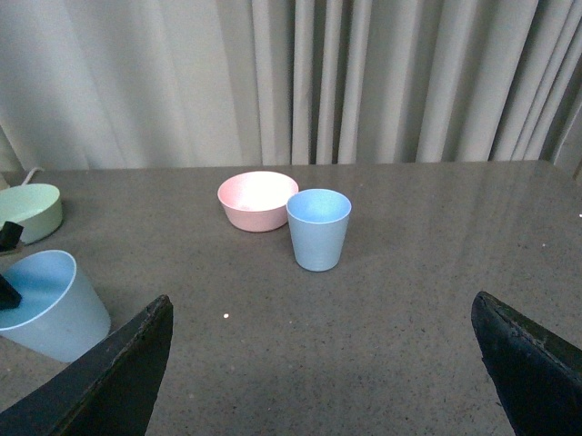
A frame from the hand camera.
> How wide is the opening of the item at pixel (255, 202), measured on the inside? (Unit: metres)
0.11
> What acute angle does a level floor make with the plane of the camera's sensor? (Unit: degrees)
57
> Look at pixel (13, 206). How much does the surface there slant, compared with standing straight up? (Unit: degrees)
39
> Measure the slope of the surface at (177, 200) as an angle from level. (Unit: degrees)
0
